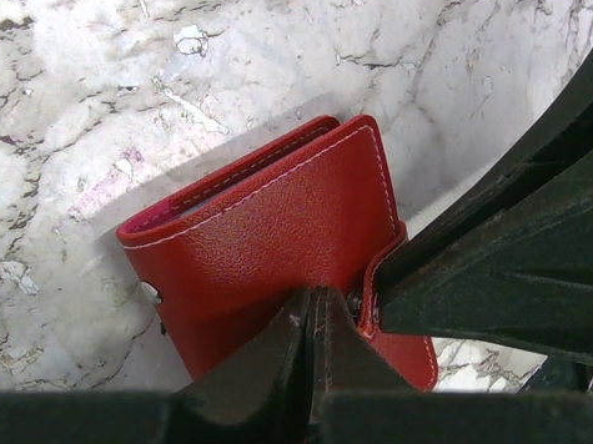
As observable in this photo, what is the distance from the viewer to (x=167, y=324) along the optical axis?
136mm

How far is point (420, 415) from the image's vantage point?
0.032 meters

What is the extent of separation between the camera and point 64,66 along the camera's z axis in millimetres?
120

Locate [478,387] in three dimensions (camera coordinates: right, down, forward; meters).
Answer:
(0.087, 0.079, 0.250)

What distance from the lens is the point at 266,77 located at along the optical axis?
0.495ft

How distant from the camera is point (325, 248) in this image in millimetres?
151

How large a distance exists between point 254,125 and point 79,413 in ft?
0.405

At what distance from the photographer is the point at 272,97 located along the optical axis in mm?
153

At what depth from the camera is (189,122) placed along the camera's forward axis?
13.9cm

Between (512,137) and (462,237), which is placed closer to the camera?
(462,237)

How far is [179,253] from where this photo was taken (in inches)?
4.98

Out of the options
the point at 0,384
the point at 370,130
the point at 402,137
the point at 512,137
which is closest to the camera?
the point at 0,384

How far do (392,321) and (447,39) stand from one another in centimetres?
10.8

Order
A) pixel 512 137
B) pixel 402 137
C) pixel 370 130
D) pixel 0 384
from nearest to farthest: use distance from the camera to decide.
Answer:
pixel 0 384, pixel 370 130, pixel 402 137, pixel 512 137

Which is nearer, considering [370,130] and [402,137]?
[370,130]

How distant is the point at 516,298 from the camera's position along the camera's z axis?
0.456ft

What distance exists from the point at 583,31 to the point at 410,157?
138 millimetres

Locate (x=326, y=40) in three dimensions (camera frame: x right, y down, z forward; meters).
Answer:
(0.009, -0.054, 0.161)

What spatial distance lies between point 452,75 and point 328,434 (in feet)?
0.622

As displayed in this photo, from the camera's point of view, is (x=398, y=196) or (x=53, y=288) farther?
(x=398, y=196)

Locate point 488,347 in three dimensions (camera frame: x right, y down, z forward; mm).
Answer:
(92, 60, 249)

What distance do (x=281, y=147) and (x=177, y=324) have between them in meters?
0.056
